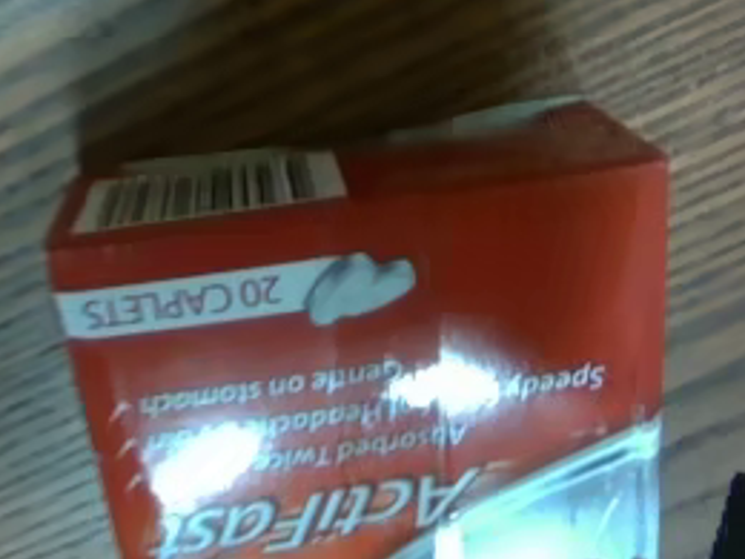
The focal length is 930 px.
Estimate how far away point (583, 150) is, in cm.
10.7
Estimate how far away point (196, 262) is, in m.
0.102
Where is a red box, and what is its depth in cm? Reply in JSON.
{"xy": [362, 316], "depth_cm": 10.4}
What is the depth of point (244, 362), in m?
0.106
